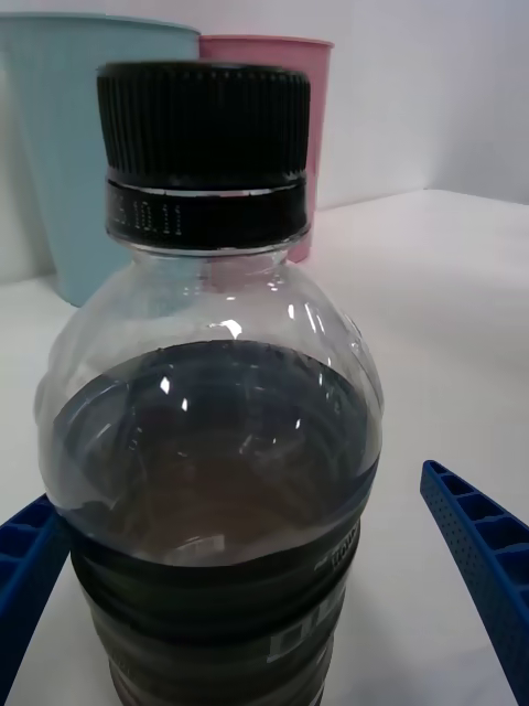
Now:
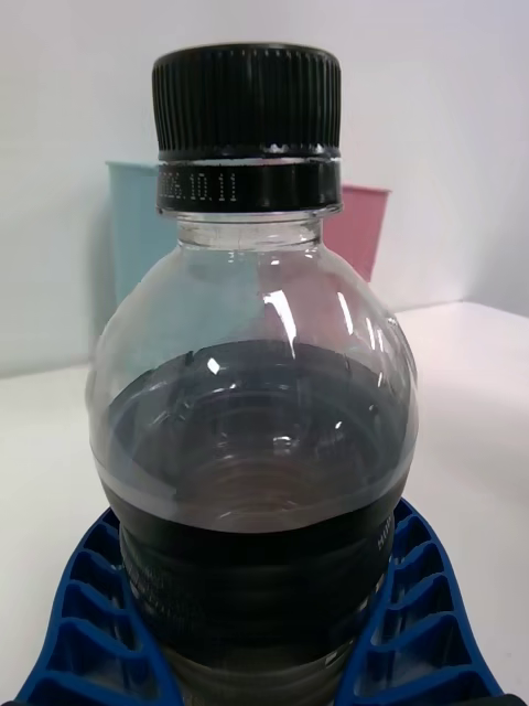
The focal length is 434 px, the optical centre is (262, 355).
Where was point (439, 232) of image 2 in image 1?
[397, 109]
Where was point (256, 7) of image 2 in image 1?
out of view
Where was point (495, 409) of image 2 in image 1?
[456, 282]
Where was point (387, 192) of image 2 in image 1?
[329, 46]
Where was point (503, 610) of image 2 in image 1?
[454, 452]
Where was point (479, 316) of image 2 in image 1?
[445, 200]
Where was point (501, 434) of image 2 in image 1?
[461, 302]
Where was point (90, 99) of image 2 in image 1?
out of view
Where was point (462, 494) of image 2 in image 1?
[419, 358]
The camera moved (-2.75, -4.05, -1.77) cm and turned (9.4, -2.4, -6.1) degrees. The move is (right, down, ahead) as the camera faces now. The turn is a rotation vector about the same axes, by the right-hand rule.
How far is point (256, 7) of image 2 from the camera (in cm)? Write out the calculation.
Match in image 1: out of view, so can't triangulate
Depth ≈ 47.7 cm
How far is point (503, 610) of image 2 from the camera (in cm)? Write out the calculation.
Match in image 1: (454, 452)
Lens distortion: small
Without the rotation = (454, 452) rotated by (-9.4, 2.4, 6.1) degrees = (472, 556)
Shift in y = 556 - 610 = -54 px
Pixels from centre = 556 - 355 = 201 px
Depth = (focal length × move down - pixels from centre × move ahead) / shift = (434 × (-4.05) - 201 × (-1.77)) / (-54) = (-1757.7 - (-355.77)) / (-54) = -1401.93 / (-54) = 26.0 cm
